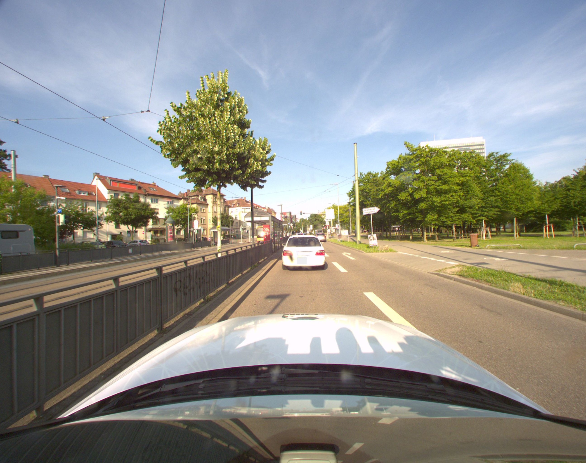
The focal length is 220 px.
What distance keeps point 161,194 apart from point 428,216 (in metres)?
64.2

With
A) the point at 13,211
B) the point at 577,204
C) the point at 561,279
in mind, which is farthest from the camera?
the point at 577,204

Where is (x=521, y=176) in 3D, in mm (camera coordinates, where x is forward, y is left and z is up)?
(21291, -21793, 5111)

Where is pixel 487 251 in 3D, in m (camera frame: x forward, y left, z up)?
(12.28, -10.69, -1.17)

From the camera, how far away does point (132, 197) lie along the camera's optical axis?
44.4 metres

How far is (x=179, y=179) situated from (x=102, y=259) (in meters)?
12.9

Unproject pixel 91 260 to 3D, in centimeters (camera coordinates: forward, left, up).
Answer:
(1440, 1349, -198)

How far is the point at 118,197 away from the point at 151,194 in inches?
299

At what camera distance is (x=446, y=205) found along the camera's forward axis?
2017 centimetres

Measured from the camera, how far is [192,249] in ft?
86.5

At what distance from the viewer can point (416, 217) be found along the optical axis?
87.2ft

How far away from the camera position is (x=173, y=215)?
52.8 metres

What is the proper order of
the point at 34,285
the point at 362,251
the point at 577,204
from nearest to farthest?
the point at 34,285
the point at 362,251
the point at 577,204

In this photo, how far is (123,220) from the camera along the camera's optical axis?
42608 millimetres

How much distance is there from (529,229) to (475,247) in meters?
44.7

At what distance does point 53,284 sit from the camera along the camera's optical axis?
8.65 metres

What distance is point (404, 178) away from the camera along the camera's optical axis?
20.2m

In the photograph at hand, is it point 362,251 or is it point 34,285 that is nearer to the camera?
point 34,285

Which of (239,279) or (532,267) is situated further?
(532,267)

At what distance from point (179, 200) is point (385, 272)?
6903 cm

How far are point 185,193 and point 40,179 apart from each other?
107ft

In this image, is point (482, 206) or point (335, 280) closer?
point (335, 280)

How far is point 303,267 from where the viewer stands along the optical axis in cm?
990
